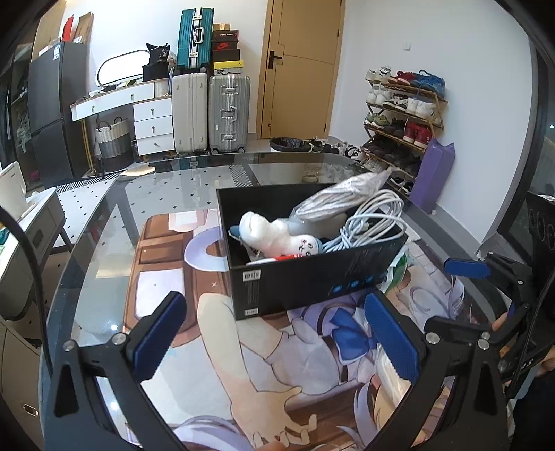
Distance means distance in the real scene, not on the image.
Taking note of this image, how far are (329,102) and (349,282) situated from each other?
2673 millimetres

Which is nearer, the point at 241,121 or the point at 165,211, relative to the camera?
the point at 165,211

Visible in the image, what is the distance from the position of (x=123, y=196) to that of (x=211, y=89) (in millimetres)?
1505

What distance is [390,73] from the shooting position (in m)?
1.233

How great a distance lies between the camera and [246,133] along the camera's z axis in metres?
1.766

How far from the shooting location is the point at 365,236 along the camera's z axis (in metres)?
0.207

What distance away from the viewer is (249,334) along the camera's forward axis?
174 mm

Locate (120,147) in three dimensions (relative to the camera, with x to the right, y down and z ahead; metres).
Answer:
(-1.382, -0.733, 1.411)

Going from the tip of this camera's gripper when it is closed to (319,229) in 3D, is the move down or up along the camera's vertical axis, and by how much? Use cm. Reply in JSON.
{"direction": "up", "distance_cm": 3.6}

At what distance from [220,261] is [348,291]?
14.9 cm

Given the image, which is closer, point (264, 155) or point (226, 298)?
point (226, 298)

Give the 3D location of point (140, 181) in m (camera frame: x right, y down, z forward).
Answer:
(-0.326, -0.119, 0.428)

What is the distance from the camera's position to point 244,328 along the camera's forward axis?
179 mm

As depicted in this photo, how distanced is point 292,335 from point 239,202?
0.503 feet

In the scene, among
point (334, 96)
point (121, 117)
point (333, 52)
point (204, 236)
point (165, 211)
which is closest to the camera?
point (204, 236)

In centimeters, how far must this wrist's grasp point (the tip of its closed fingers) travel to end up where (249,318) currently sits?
7.8

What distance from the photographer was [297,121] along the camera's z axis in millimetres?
2303

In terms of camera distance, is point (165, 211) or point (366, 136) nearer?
point (165, 211)

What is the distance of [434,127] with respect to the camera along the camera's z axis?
42.41 inches

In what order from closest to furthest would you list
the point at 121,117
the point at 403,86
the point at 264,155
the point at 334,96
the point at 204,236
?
the point at 204,236
the point at 264,155
the point at 403,86
the point at 121,117
the point at 334,96

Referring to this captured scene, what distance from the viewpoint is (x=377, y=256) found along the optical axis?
18.9 cm

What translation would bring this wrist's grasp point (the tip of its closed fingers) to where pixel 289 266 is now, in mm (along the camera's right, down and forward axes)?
(10, -9, 24)

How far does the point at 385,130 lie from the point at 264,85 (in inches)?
53.37

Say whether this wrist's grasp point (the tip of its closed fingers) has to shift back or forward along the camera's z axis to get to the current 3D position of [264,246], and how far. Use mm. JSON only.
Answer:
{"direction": "forward", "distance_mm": 64}

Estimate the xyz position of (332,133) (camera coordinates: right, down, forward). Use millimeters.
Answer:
(709, -1242, 2450)

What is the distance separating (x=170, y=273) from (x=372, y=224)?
23.2 cm

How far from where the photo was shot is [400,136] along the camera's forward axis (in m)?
1.304
